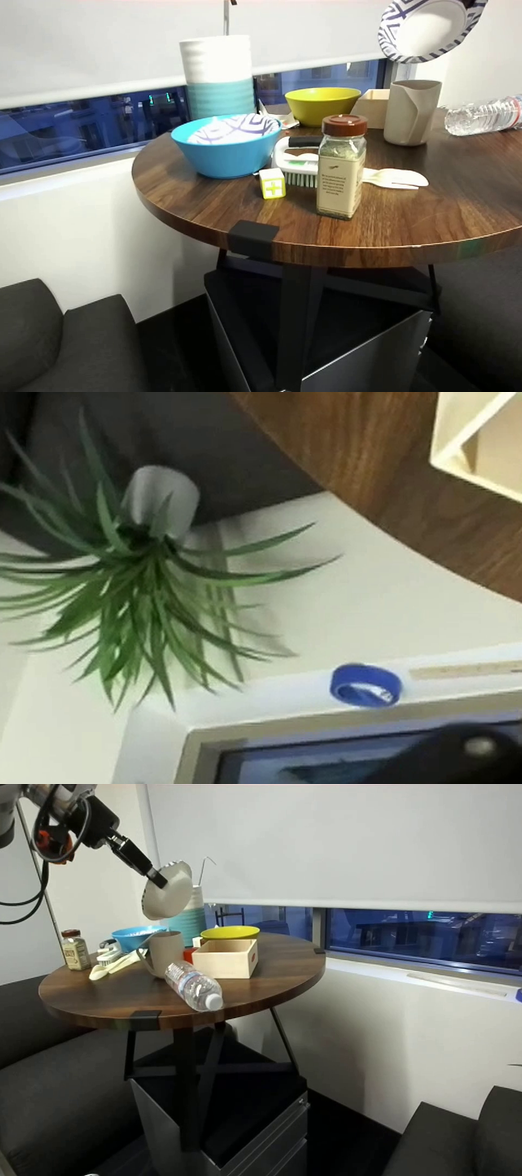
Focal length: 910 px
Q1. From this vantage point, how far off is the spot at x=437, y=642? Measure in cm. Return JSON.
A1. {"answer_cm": 102.7}

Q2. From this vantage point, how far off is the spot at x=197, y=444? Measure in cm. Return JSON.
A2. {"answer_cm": 114.9}

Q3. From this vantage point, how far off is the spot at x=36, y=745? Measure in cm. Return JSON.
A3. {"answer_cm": 133.9}

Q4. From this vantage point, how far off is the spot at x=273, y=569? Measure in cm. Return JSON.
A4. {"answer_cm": 122.1}

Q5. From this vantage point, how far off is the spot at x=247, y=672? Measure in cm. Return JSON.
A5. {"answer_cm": 117.1}

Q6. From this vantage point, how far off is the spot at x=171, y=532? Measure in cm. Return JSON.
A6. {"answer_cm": 117.4}

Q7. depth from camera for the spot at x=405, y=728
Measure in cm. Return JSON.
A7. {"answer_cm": 118.1}

